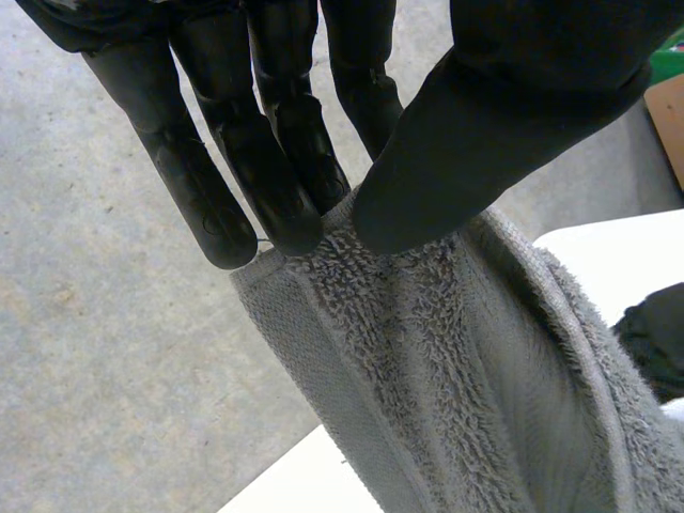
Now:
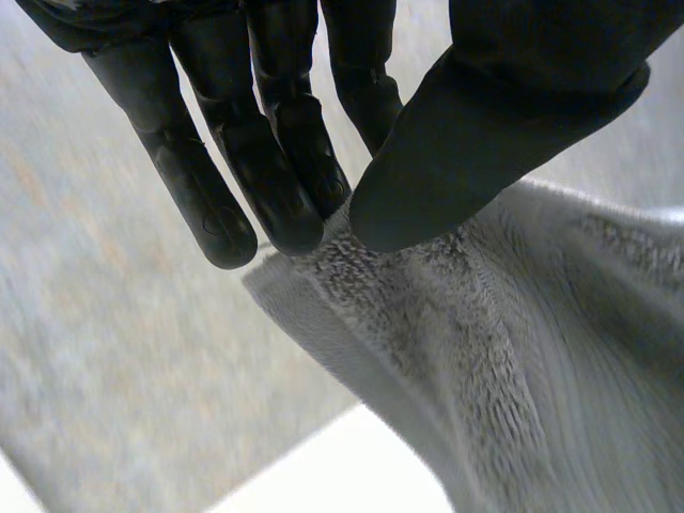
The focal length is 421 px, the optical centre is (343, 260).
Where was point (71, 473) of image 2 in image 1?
out of view
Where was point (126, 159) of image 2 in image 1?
[26, 194]
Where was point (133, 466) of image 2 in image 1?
out of view
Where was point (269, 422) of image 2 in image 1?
[202, 470]
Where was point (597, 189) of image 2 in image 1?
[521, 206]
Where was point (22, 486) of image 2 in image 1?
out of view
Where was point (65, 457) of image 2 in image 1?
out of view
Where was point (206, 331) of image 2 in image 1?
[126, 376]
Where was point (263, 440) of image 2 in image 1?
[196, 491]
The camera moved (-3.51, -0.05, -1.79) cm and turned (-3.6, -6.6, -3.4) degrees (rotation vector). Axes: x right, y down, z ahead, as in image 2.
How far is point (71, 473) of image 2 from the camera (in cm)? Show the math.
Same point in image 1: out of view, so can't triangulate
Estimated depth ≈ 62.7 cm
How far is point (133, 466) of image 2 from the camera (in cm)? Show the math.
Same point in image 1: out of view, so can't triangulate
Estimated depth ≈ 65.3 cm
